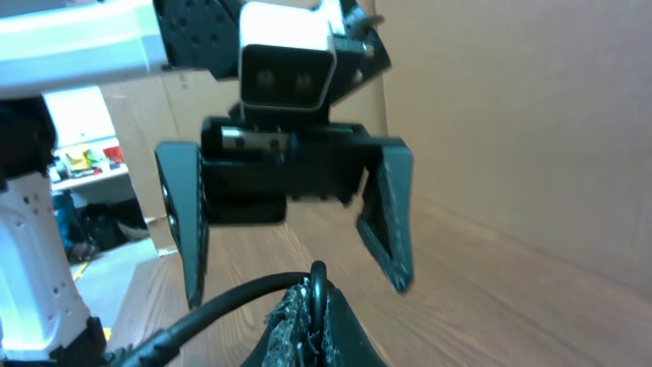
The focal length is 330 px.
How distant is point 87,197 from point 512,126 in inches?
152.61

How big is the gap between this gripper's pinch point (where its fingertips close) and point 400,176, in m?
0.11

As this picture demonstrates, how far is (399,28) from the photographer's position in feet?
2.88

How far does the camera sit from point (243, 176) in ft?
0.65

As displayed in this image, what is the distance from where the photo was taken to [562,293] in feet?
1.69

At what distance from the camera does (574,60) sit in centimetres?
49.9

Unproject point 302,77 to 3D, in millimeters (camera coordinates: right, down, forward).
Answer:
(-10, -49, 154)

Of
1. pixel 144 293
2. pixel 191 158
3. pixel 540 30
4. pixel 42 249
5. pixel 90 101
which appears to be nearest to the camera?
pixel 191 158

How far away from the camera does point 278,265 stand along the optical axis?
0.76 meters

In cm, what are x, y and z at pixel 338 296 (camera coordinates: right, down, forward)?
(0.4, 2.9, 8.4)

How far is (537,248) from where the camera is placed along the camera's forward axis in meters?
0.63

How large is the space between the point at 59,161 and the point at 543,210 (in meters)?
4.20

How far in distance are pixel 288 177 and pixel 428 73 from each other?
0.72 m

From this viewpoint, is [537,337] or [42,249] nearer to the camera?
[42,249]

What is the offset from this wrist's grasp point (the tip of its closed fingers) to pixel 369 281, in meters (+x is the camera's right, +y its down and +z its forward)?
(0.089, 0.156, 0.540)

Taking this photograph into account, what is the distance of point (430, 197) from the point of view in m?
0.92

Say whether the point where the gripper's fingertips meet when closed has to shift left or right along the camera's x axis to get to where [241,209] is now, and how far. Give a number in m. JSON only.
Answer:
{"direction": "left", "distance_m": 0.050}

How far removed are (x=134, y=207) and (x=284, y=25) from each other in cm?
380.7

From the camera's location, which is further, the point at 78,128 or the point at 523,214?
the point at 78,128

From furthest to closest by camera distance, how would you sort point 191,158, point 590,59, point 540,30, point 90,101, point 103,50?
point 90,101
point 540,30
point 590,59
point 103,50
point 191,158

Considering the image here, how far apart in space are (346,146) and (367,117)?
3.052ft

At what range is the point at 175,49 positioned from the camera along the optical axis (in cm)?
23.6

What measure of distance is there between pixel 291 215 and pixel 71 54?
81.6 centimetres

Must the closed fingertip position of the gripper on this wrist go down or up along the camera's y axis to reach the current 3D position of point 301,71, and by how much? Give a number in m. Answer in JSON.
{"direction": "up", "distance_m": 0.085}

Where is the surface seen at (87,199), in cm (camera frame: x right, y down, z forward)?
(-240.1, 17.2, 333.8)

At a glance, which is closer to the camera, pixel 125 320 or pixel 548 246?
pixel 548 246

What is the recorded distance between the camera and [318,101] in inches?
6.70
